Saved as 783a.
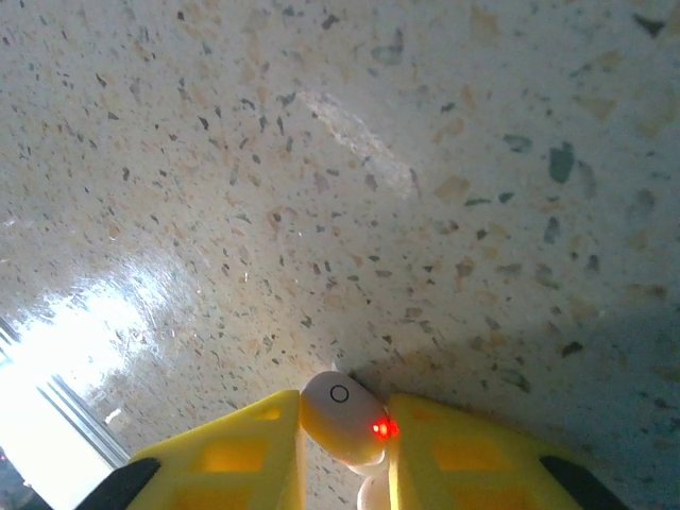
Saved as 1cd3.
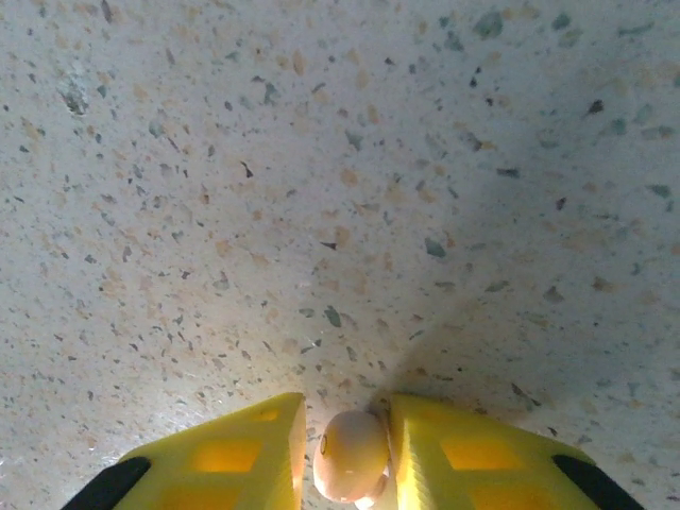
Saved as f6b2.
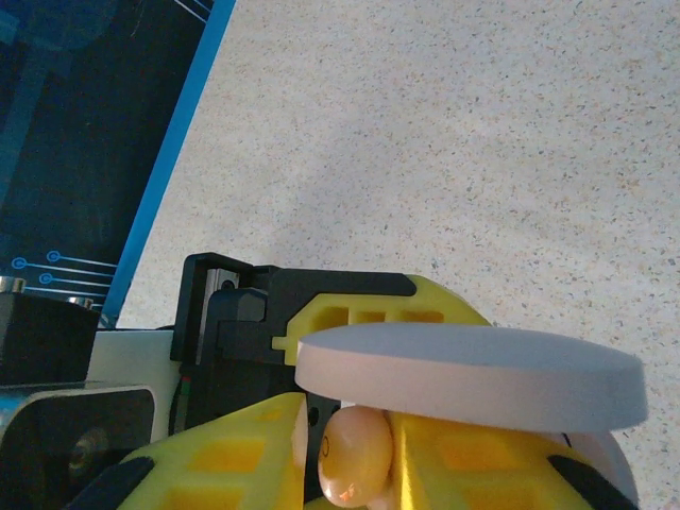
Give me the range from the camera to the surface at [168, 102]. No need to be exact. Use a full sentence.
The camera depth at the surface at [168, 102] is 675 millimetres.
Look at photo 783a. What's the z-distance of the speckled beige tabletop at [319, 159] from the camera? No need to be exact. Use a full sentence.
The estimated depth of the speckled beige tabletop at [319, 159] from the camera is 71 millimetres.
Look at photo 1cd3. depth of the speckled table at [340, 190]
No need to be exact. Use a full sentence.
The estimated depth of the speckled table at [340, 190] from the camera is 76 millimetres.
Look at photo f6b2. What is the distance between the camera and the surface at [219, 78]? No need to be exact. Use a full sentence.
The z-distance from the camera to the surface at [219, 78] is 609 millimetres.
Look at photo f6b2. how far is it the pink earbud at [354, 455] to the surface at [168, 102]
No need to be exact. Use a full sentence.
As the crow flies, the pink earbud at [354, 455] to the surface at [168, 102] is 721 millimetres.
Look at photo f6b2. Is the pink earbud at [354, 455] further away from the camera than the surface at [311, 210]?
no
